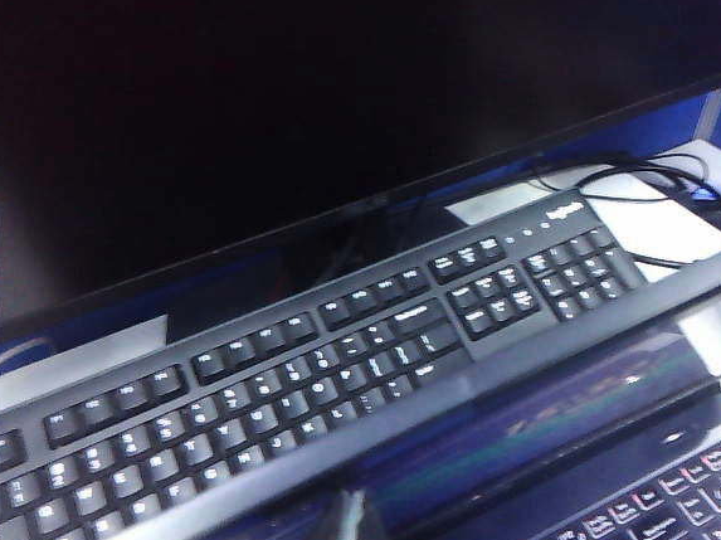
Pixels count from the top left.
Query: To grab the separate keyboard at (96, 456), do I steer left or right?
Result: Left.
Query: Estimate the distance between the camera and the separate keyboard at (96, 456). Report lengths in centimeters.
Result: 31.7 cm.
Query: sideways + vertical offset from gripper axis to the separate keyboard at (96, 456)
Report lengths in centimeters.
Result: Left by 16.4 cm, down by 16.5 cm.
